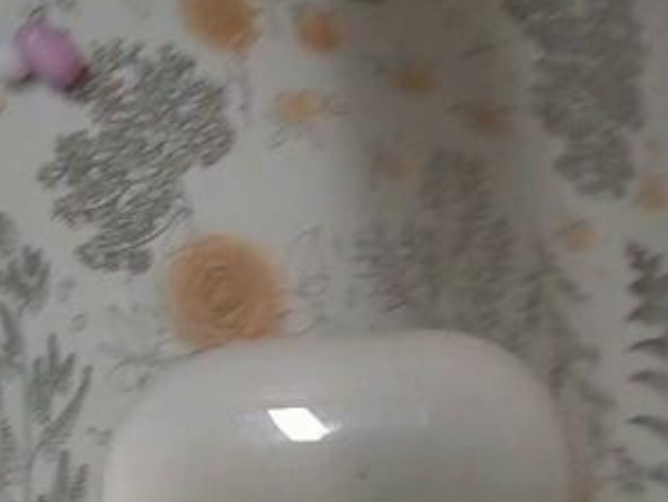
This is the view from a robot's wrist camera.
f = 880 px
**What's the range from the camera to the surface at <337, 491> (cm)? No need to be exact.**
I'd estimate 7 cm.

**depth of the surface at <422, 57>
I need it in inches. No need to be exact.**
Somewhere near 14 in.

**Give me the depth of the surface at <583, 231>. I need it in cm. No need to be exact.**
Roughly 37 cm.

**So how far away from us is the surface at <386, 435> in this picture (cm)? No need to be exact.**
7 cm, roughly.

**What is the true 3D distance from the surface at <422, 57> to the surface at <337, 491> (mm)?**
Roughly 308 mm in a straight line.

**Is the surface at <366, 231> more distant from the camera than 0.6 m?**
no

